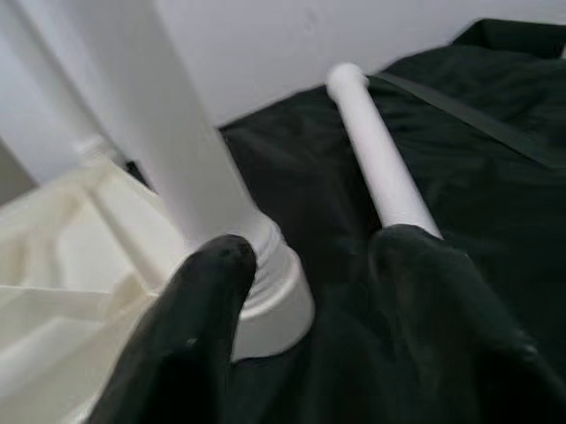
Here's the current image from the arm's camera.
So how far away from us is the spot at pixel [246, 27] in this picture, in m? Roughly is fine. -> Its depth is about 0.50m.
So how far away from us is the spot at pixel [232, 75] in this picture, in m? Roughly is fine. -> Its depth is about 0.52m.
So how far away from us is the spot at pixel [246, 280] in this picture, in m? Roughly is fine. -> Its depth is about 0.09m.
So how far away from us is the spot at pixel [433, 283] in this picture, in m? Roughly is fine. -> Its depth is about 0.07m.
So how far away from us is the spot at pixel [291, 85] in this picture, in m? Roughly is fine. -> Its depth is about 0.53m.
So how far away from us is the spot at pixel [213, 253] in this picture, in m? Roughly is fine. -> Its depth is about 0.08m.
